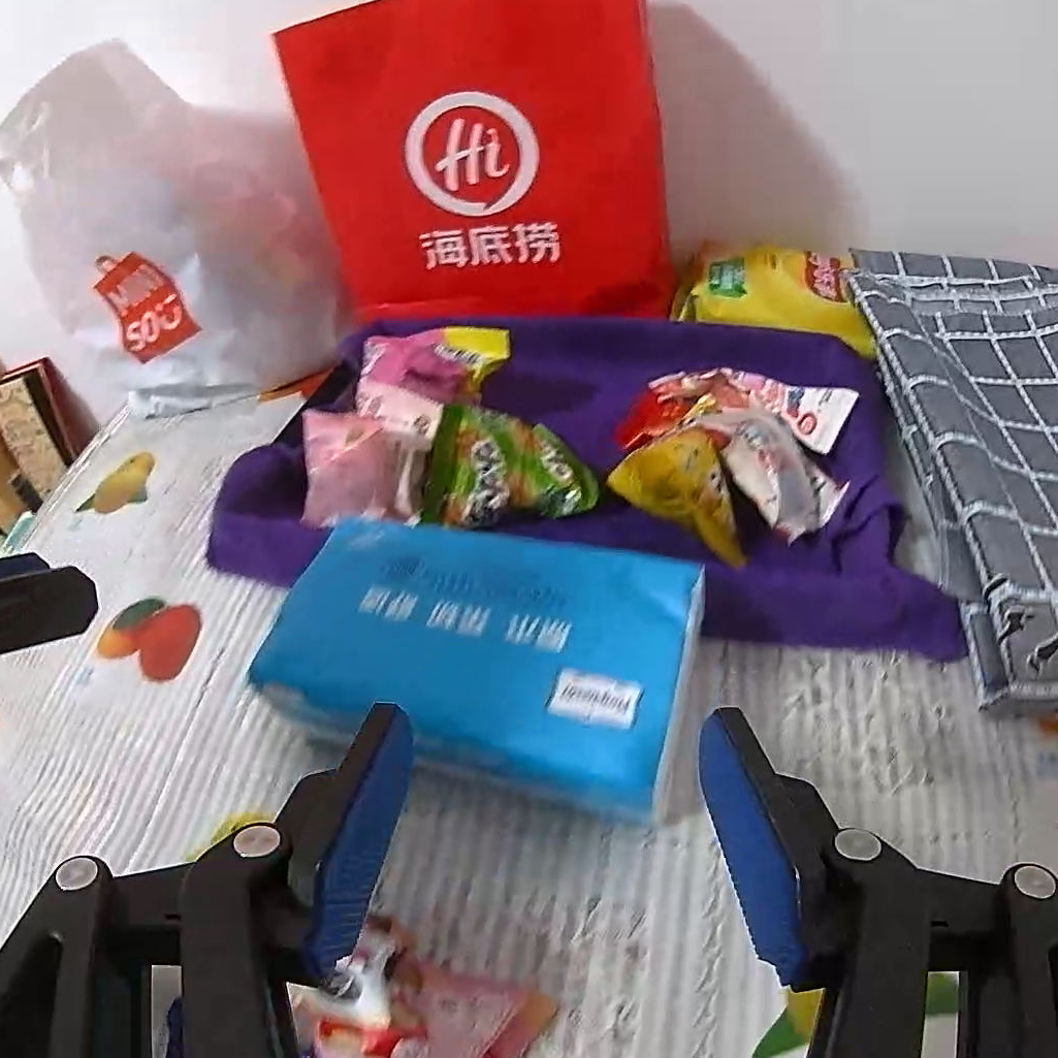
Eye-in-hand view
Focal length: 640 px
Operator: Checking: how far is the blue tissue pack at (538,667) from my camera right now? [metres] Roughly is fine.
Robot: Maybe 0.20 metres.
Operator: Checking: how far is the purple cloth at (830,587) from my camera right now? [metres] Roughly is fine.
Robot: Maybe 0.23 metres.
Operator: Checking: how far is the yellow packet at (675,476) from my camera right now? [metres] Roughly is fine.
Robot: Maybe 0.25 metres.
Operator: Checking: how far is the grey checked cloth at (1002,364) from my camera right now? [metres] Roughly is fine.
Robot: Maybe 0.32 metres.
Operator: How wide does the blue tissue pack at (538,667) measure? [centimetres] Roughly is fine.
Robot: It's about 9 centimetres across.
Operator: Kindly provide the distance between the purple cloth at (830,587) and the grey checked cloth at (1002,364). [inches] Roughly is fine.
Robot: About 10 inches apart.
